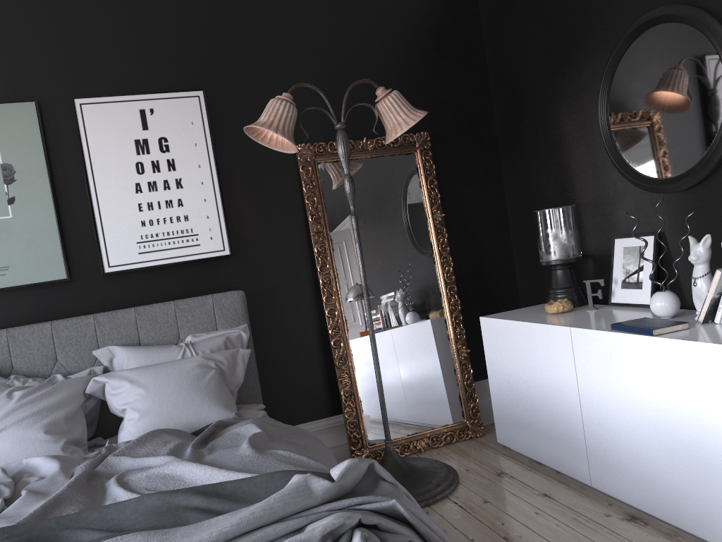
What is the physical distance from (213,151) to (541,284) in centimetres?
244

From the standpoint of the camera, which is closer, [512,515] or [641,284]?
[512,515]

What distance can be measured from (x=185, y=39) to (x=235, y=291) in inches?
64.2

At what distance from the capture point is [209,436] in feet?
9.73

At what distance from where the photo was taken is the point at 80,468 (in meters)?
2.57

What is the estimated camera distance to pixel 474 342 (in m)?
4.66

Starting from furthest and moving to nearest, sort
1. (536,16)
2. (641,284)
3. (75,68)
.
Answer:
(536,16), (75,68), (641,284)

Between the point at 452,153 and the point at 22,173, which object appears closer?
the point at 22,173

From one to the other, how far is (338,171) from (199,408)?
1.87 m

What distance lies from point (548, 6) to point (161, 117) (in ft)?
8.27

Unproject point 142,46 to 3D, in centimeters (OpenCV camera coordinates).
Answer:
(-137, -147, 390)

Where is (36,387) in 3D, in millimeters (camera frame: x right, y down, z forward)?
(-1679, 535, 3233)

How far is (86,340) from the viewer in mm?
3650

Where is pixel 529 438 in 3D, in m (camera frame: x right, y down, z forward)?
(1.01, 0.93, 3.74)

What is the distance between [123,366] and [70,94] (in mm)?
1671

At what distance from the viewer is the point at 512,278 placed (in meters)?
4.76

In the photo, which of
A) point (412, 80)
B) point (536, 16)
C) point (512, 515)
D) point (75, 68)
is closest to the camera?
point (512, 515)

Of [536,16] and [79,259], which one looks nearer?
[79,259]

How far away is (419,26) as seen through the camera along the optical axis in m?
4.50

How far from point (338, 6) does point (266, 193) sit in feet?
4.58

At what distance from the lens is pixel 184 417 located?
3203 millimetres

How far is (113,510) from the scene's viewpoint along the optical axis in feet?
6.65

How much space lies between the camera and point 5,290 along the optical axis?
3665 millimetres
